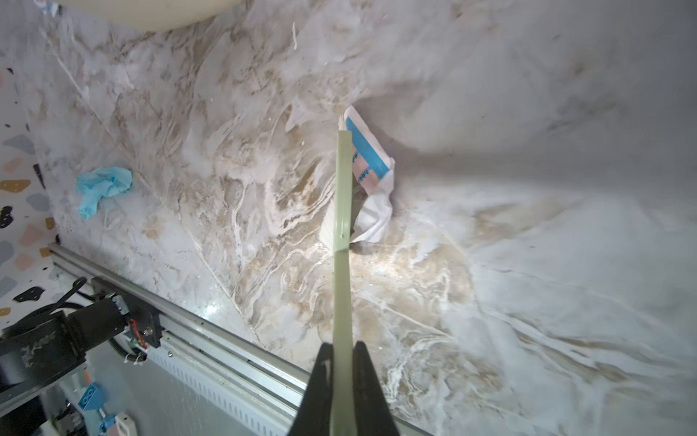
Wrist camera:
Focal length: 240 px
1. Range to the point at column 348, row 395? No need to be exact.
3 inches, roughly.
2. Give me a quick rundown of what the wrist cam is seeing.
The camera looks down on a marble-patterned surface with a long pale green strip running up from between dark gripper fingers. A crumpled white scrap with blue and reddish print lies by the strip, and a crumpled light blue piece is off to the left. A metal rail with a dark device on it crosses the lower left, and part of a rounded cream object shows at the top.
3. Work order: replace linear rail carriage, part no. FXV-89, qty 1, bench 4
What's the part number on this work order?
The part number is FXV-89.
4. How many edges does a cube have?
A cube has 12 edges.
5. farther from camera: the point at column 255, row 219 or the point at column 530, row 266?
The point at column 255, row 219 is further away.
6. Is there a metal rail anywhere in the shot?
Yes, a metal rail runs across the lower left.
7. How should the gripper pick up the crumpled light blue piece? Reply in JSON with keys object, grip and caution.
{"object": "crumpled light blue piece", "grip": "light pinch on a raised fold", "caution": "it looks thin, so close slowly to avoid tearing it"}
